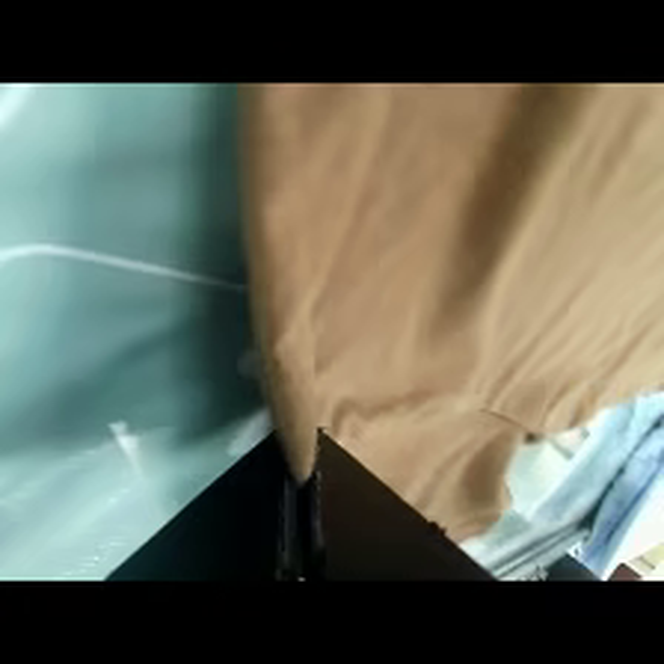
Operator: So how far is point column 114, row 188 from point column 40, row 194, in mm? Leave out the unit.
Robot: 12
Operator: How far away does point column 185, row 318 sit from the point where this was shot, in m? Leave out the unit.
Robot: 0.142
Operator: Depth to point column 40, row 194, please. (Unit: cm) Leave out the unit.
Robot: 10.6
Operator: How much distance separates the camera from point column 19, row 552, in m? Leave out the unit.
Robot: 0.148
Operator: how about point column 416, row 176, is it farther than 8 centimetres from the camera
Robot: Yes.
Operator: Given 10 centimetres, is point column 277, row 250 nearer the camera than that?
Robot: No.
